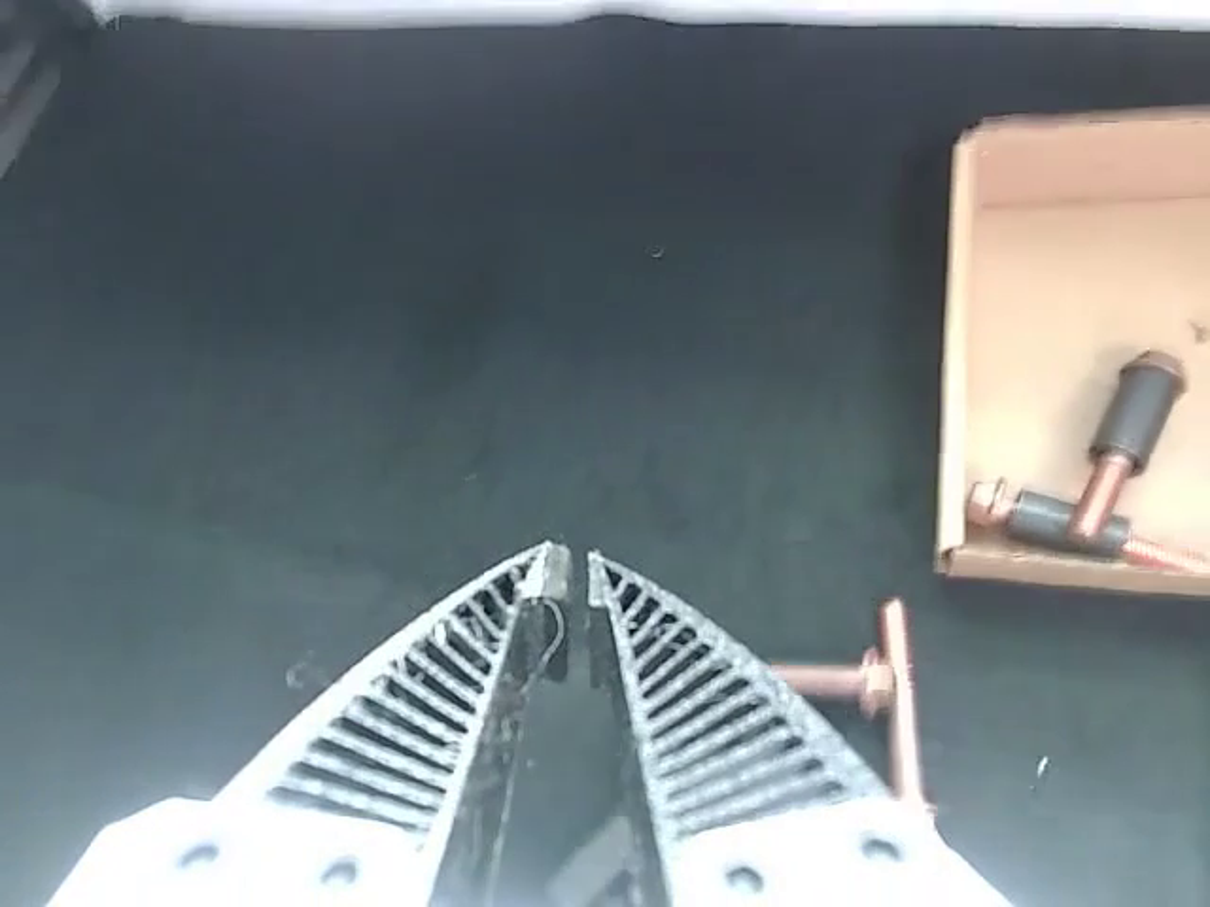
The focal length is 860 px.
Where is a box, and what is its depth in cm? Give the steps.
Position in the image: (950, 361)
Edges: (1072, 116), (1072, 584)
Size in the image = 584 - 116 = 468 px
Physical size ≈ 15.7 cm
Depth = focal length · physical size / size in the image = 860 · 15.7 / 468 = 28.9 cm
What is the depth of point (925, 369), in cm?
32.7
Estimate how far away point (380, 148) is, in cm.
45.7
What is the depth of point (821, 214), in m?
0.357
